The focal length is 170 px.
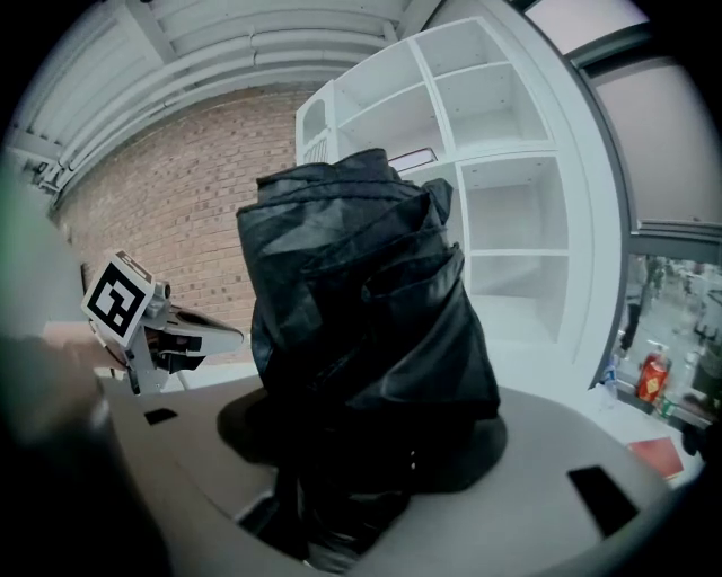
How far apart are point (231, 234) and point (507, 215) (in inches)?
56.00

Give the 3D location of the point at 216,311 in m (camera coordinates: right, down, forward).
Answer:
(-1.014, 0.170, 0.953)

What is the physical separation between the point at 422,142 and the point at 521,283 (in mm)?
711

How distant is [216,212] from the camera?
85.4cm

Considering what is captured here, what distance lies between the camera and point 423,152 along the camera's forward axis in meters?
0.402

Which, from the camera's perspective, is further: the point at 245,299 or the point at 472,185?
the point at 245,299

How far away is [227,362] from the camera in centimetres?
101.4

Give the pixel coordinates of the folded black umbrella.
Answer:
(362, 294)

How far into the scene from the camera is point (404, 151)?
0.645 metres

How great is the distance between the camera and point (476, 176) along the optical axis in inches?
15.71

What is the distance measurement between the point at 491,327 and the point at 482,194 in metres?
0.471

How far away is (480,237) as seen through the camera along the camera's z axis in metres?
0.556

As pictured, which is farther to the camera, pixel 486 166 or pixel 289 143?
pixel 289 143

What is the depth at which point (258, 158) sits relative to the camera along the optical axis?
33.92 inches

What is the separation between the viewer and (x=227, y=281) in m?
0.947

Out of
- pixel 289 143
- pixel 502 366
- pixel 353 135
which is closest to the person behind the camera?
pixel 502 366

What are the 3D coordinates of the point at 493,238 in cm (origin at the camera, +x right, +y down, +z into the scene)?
(47.5, -17.8, 52.2)

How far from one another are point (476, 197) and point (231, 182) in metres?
1.368
